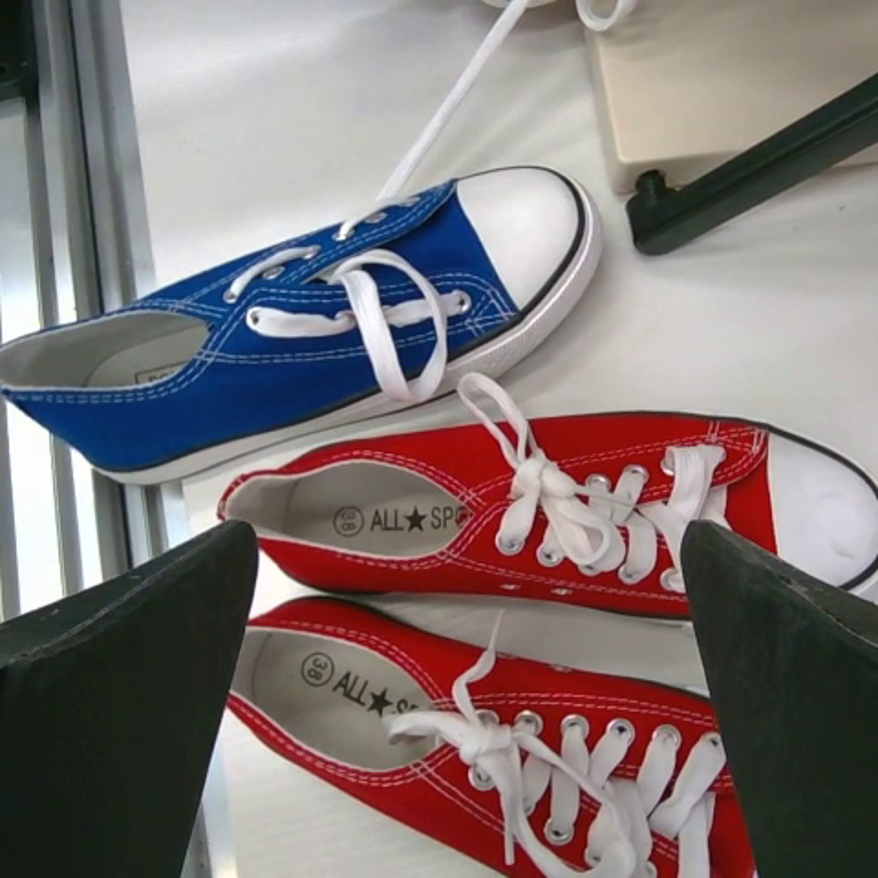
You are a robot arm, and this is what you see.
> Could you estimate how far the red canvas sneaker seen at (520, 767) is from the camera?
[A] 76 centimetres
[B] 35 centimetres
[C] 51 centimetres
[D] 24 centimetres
[D] 24 centimetres
